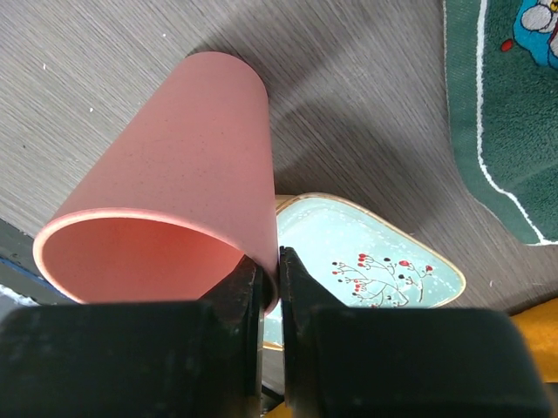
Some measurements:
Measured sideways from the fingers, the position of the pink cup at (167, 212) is 0.028 metres left.
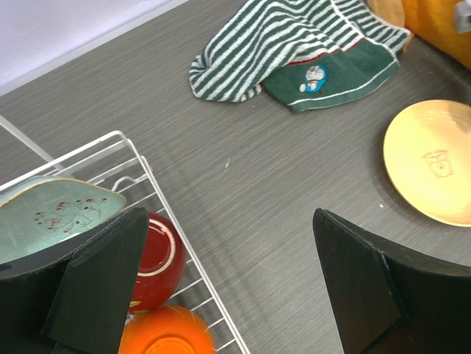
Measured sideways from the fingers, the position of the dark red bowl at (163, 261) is 0.069 metres left.
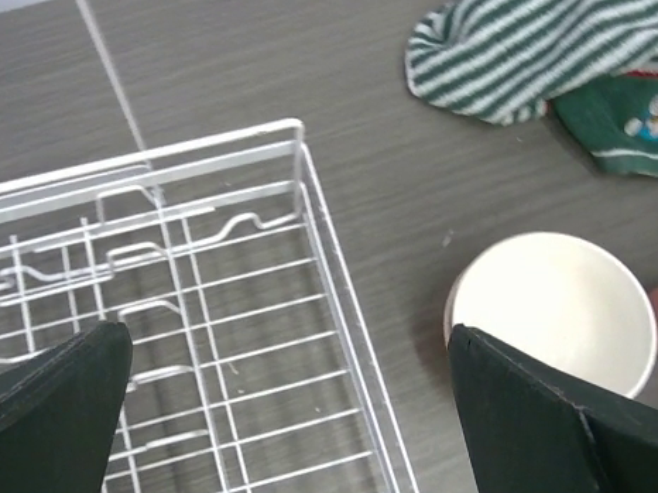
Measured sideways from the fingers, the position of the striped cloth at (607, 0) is 0.233 metres right.
